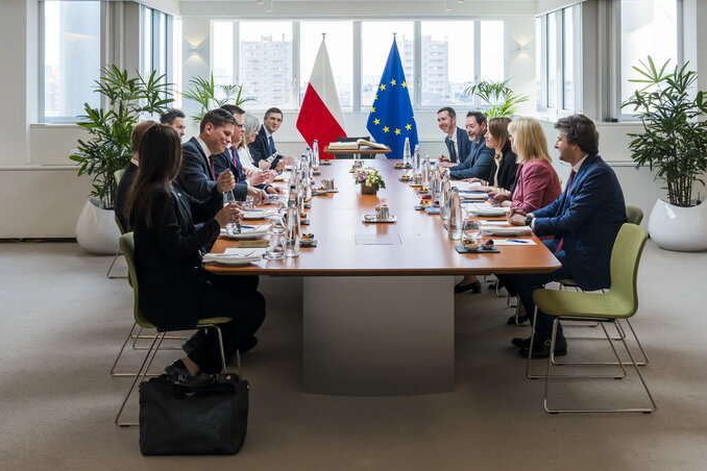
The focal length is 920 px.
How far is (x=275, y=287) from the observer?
6748 mm

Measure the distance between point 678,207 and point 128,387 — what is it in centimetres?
566

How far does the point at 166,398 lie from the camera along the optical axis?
3528mm

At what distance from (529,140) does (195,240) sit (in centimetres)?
257

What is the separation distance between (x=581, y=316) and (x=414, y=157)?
412cm

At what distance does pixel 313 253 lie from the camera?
4.10 meters

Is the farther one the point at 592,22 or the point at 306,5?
the point at 306,5

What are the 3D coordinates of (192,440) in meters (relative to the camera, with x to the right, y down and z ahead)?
(-0.62, 0.79, 3.55)

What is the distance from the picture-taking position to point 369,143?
10.4 m

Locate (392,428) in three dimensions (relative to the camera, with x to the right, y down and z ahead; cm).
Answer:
(16, 81, 386)

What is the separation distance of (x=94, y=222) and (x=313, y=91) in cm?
461

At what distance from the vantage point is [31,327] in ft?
18.4

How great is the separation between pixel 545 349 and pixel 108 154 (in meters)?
4.59

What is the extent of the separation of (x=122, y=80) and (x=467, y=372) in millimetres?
5080

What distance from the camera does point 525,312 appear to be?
555 cm

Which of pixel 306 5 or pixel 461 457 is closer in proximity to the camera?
pixel 461 457

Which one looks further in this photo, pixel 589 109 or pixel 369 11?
pixel 369 11

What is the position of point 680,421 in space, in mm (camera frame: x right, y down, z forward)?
(1410, 803, 3975)

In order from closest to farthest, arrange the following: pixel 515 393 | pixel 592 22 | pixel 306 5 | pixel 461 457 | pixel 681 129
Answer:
pixel 461 457 → pixel 515 393 → pixel 681 129 → pixel 592 22 → pixel 306 5

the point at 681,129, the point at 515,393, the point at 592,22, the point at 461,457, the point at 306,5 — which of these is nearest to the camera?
the point at 461,457

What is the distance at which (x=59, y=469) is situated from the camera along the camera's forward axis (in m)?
3.45

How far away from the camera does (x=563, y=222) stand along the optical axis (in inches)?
187

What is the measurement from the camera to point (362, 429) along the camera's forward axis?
12.6 ft
